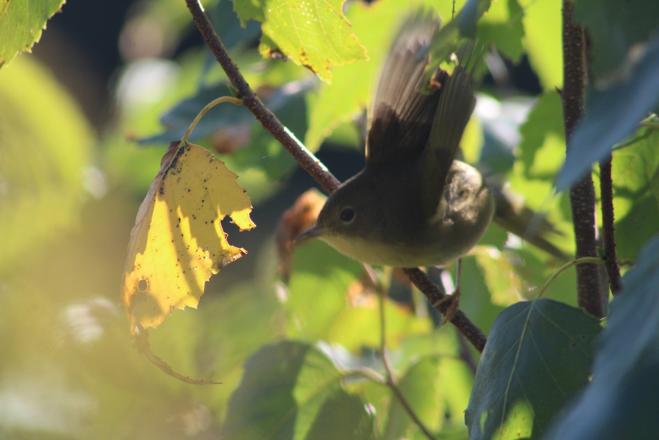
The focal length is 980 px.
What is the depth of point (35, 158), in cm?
38.1
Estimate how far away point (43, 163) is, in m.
0.385
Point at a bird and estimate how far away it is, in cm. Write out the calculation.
Position in the image: (412, 167)
Opposite edges: (396, 264), (435, 16)
Size in pixels = √((435 - 396)² + (264 - 16)²) = 251 px
Real size ≈ 7.9 cm
Depth = focal length · real size / size in pixels = 980 · 7.9 / 251 = 30.8 cm
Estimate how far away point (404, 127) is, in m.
0.310
